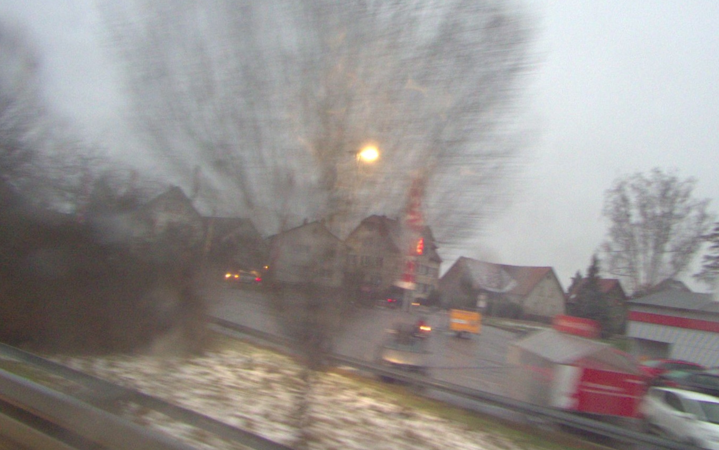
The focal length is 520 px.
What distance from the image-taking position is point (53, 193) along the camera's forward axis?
66.1ft

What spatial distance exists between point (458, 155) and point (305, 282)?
2335 millimetres

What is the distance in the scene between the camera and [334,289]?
6.37 metres

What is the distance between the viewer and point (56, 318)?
1667cm

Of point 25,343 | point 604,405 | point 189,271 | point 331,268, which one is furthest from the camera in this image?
point 189,271

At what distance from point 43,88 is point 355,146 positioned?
10997mm

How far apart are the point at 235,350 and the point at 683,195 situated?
66.2 meters

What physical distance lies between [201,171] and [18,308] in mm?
13602

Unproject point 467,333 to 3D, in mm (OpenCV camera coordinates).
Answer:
(7843, 7551, 36864)

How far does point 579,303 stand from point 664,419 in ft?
146

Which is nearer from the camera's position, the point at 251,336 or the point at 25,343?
the point at 25,343

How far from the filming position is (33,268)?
16.7m

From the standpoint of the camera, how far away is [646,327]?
3565 cm

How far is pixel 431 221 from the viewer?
6.29m

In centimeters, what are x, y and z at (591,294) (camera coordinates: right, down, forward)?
(2560, 722, 5475)

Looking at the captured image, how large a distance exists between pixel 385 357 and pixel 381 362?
0.51 meters

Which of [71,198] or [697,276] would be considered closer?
[71,198]

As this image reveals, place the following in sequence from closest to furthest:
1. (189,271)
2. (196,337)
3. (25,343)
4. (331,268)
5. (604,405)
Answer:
1. (331,268)
2. (604,405)
3. (25,343)
4. (196,337)
5. (189,271)

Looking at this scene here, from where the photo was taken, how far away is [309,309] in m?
6.42

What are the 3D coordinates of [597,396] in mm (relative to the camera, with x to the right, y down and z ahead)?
(6346, 4396, 13021)

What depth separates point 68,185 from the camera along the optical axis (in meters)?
20.4

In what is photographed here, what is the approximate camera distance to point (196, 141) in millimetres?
6235

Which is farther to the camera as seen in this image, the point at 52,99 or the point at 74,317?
the point at 74,317
